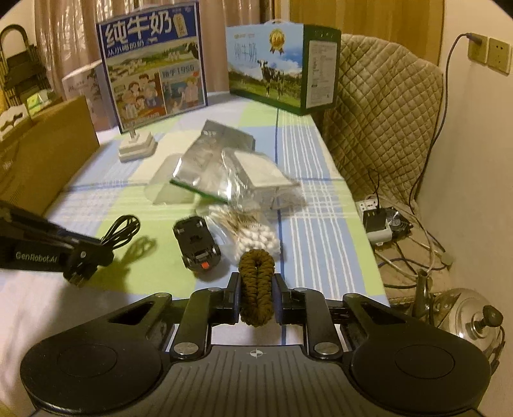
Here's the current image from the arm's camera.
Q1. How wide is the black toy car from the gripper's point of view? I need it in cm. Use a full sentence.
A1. The width across the black toy car works out to 3 centimeters.

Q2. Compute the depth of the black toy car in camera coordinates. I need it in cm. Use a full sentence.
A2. In camera coordinates, the black toy car has a depth of 20 centimeters.

